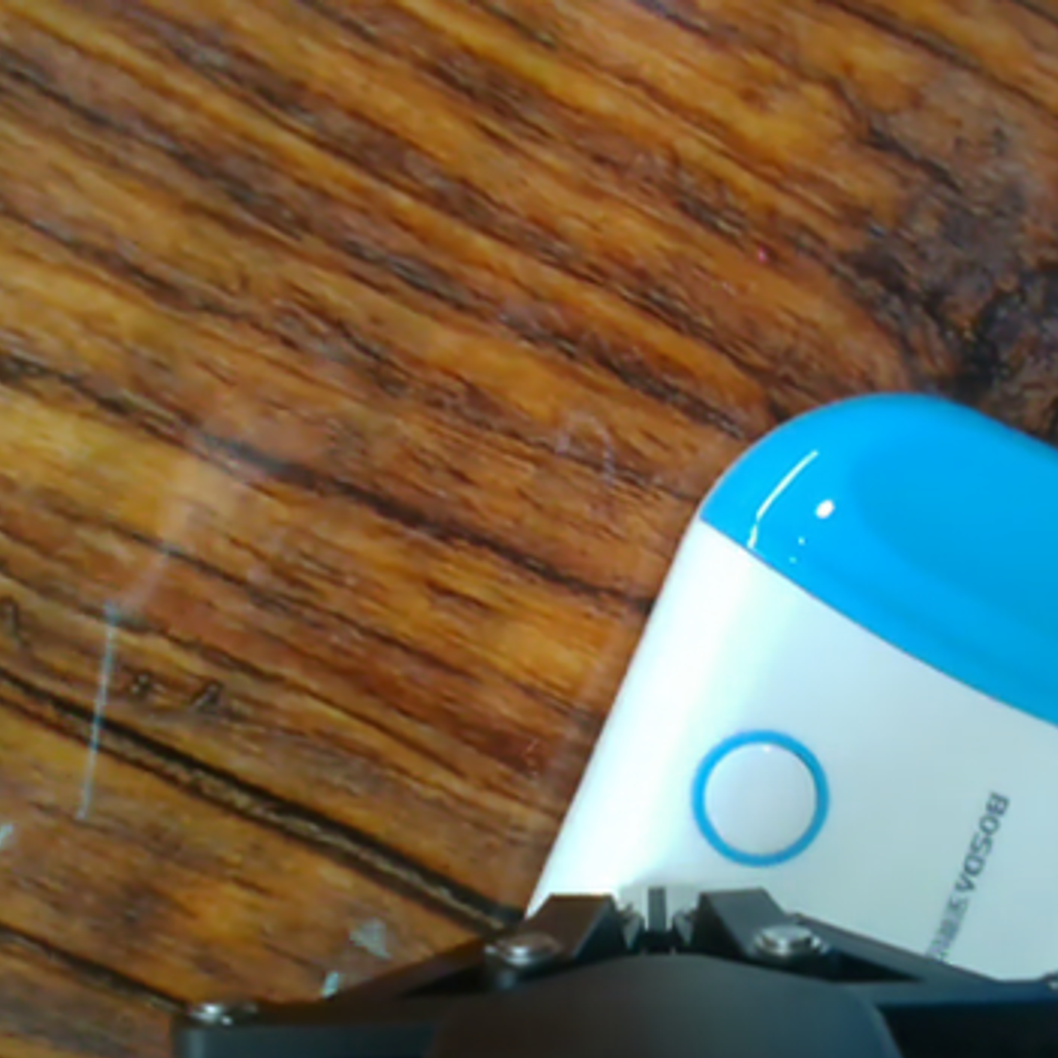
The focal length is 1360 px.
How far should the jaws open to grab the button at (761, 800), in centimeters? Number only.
2.5

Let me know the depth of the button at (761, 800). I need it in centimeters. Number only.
26.0

